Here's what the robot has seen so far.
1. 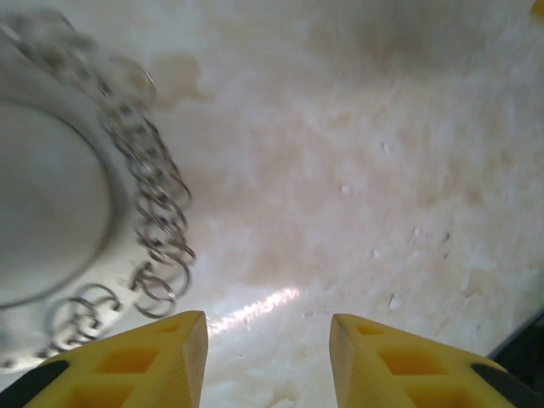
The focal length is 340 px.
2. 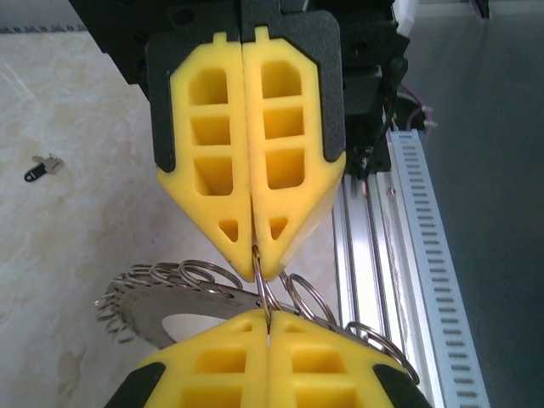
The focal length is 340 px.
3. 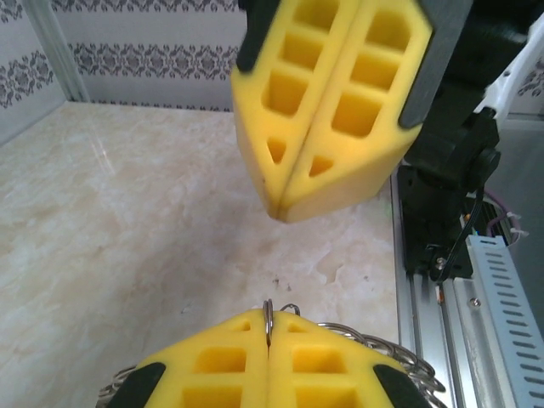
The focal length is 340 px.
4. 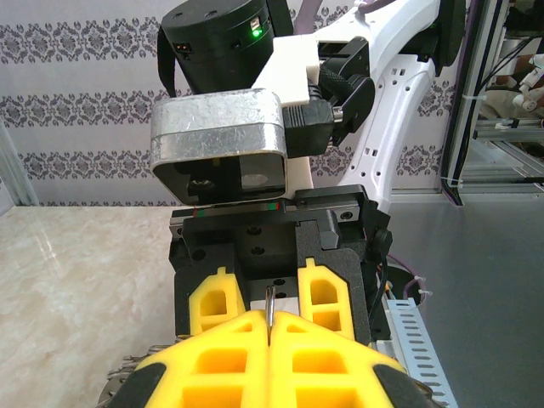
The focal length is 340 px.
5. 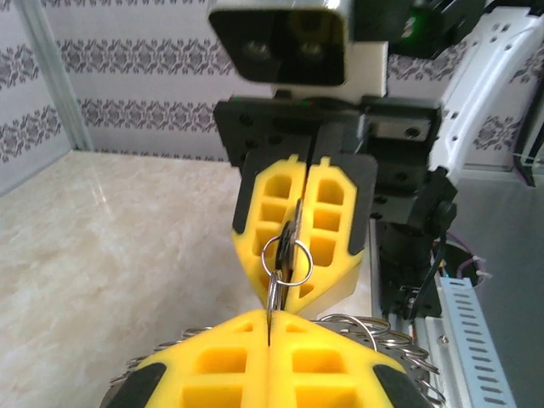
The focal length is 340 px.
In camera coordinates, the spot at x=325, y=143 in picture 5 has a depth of 13.7 centimeters.
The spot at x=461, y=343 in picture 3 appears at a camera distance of 31.2 centimeters.
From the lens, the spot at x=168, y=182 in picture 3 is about 51.8 centimeters away.
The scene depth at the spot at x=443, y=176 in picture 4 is 71.7 centimeters.
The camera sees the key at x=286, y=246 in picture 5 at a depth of 12.3 centimeters.
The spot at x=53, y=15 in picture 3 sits 70.6 centimeters from the camera.
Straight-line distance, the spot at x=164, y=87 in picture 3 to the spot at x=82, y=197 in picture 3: 36.9 centimeters.
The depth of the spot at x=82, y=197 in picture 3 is 50.0 centimeters.
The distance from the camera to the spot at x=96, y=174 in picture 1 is 15.4 centimeters.
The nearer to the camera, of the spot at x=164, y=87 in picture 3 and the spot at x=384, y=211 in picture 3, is the spot at x=384, y=211 in picture 3.
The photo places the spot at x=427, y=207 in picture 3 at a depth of 39.2 centimeters.
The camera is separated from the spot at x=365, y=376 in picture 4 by 6.1 centimeters.
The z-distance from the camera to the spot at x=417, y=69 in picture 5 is 61.0 centimeters.
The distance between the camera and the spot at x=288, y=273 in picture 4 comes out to 18.0 centimeters.
